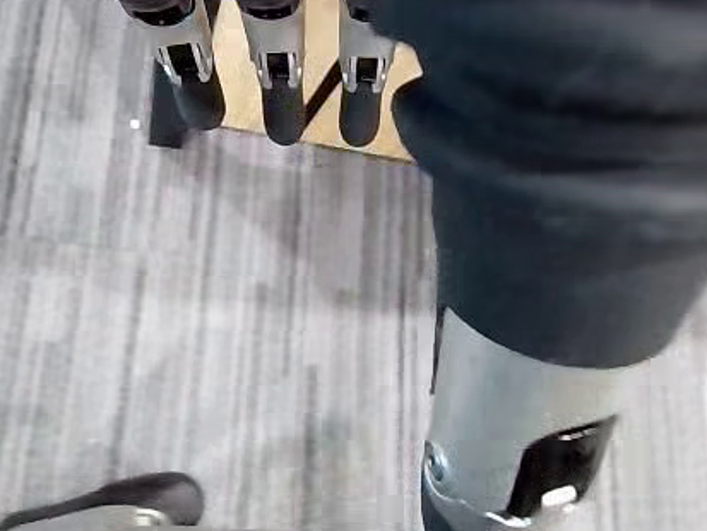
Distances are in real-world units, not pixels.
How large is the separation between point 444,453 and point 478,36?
0.08 m

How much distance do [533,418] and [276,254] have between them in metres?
0.56

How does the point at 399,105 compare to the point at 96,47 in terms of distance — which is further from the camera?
the point at 96,47

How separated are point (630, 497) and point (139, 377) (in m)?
0.67

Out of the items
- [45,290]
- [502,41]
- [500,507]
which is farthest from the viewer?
[45,290]

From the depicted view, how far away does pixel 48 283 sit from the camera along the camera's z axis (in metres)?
0.55

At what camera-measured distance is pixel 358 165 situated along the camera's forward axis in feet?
2.18

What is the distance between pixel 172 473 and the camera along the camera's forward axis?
0.53 metres

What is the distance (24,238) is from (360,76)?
20.08 inches

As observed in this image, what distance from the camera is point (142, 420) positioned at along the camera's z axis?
0.55 meters

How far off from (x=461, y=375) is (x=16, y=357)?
58.0cm

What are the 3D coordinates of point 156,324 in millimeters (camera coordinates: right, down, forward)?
(-221, 66, 573)

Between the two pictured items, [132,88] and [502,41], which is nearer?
[502,41]

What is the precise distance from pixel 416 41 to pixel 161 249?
1.878 feet

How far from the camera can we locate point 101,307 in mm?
559

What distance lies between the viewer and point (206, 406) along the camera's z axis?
0.57 m

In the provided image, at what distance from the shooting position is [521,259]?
0.07 meters

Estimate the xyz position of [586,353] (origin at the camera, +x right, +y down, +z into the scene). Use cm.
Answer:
(3.2, 1.2, 7.3)

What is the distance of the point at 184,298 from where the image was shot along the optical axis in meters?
0.59

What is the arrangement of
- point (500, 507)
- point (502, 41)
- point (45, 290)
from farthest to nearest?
point (45, 290) > point (500, 507) > point (502, 41)

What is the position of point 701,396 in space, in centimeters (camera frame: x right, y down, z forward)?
(52.9, 20.0, 80.8)

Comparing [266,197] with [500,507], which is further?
[266,197]

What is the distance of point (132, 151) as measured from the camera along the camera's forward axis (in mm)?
590
